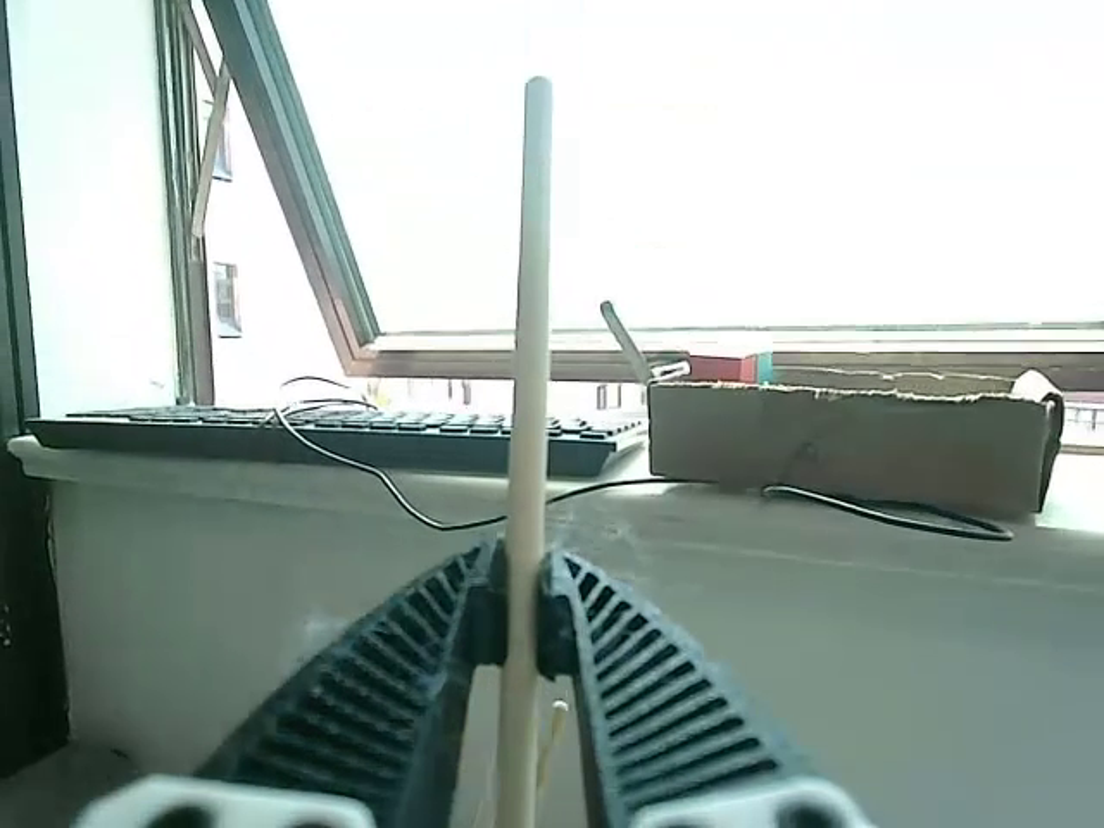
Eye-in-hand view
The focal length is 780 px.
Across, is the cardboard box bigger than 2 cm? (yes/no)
yes
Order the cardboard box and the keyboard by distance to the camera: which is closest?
the cardboard box
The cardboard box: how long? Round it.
about 18 cm
